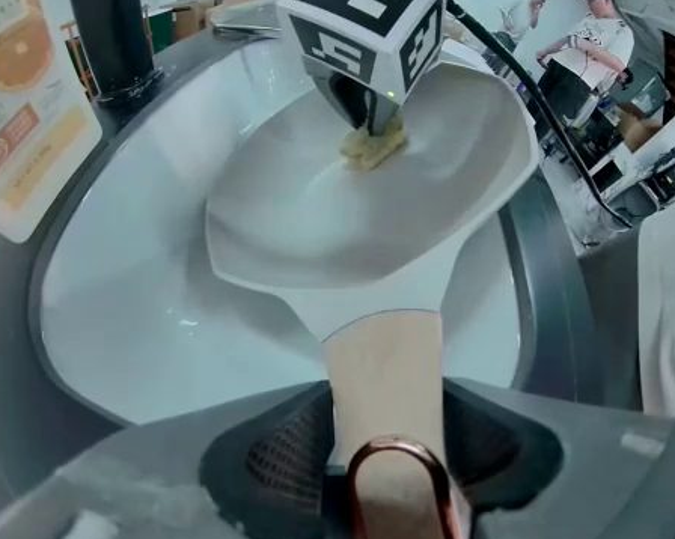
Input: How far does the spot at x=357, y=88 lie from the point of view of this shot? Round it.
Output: 8 inches
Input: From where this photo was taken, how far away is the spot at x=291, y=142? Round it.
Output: 11 inches
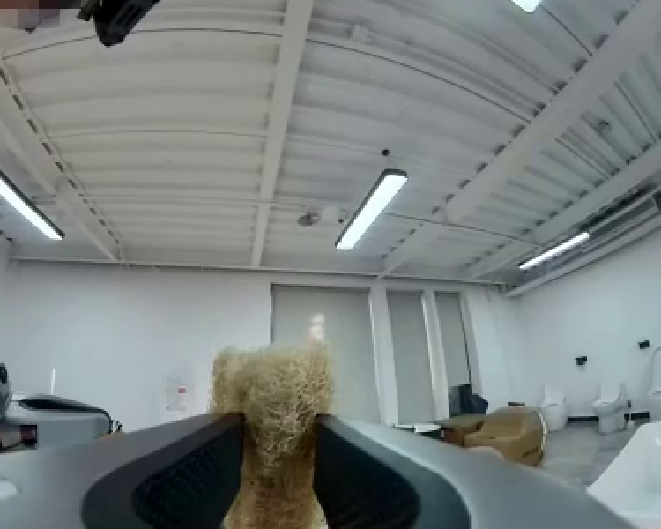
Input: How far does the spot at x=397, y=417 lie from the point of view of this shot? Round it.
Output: 132 inches
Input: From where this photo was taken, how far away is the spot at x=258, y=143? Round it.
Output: 72 inches
